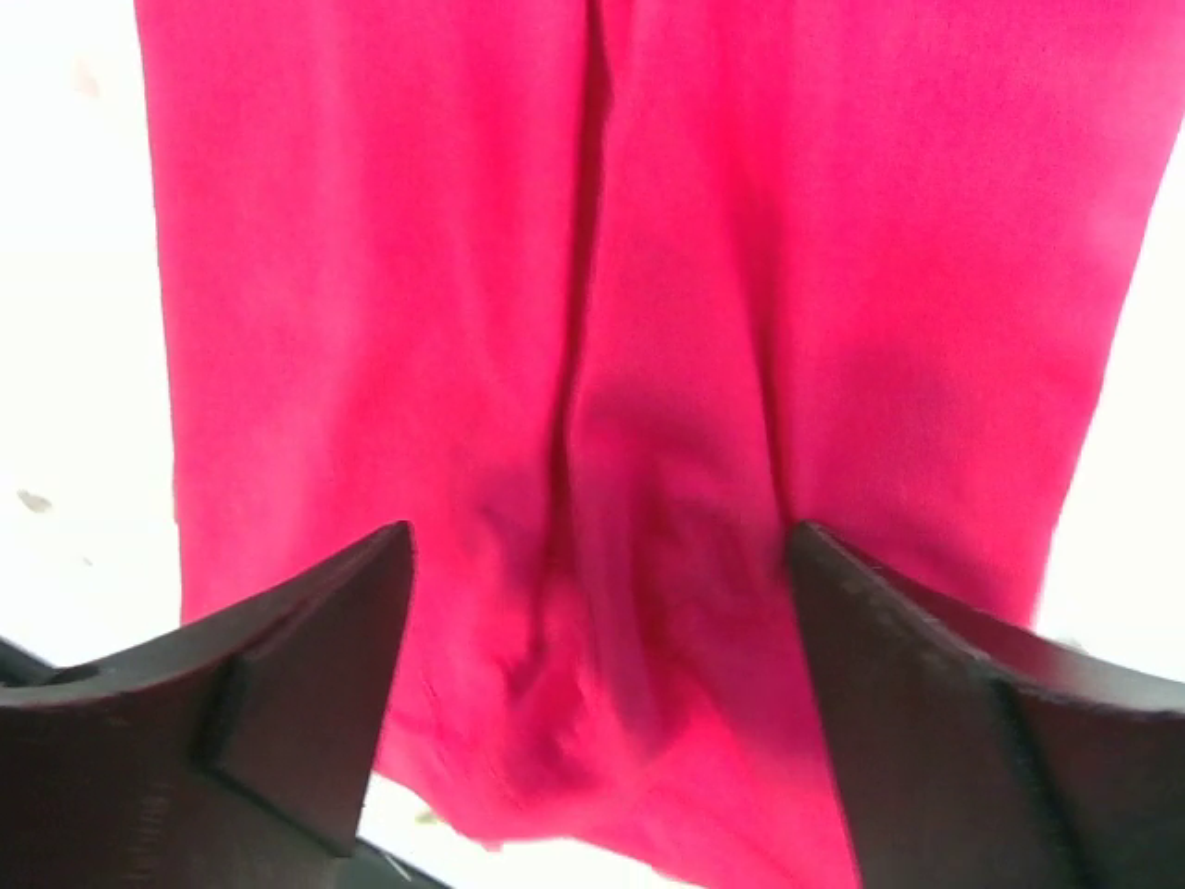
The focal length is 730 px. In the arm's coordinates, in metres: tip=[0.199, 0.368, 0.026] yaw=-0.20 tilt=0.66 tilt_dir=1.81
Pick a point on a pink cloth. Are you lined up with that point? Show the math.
Pink cloth: pixel (619, 287)
Going straight down, the gripper lands at: (601, 542)
Gap right in the image ≈ 0.003 m
Gap up in the image ≈ 0.051 m
Image right, in the arm's axes = (cos(yaw), sin(yaw)) = (cos(-0.20), sin(-0.20)) = (0.980, -0.199)
Image up, in the arm's axes = (-sin(yaw), cos(yaw)) = (0.199, 0.980)
Move = gap right × image right + gap up × image up = 0.003 × (0.980, -0.199) + 0.051 × (0.199, 0.980) = (0.013, 0.049) m
Goal = tip + move = (0.199, 0.368) + (0.013, 0.049) = (0.212, 0.417) m
Distance to move = √(0.013² + 0.049²) = 0.051 m
Lined up (within 0.02 m)? 0.051 ≥ 0.02, so no
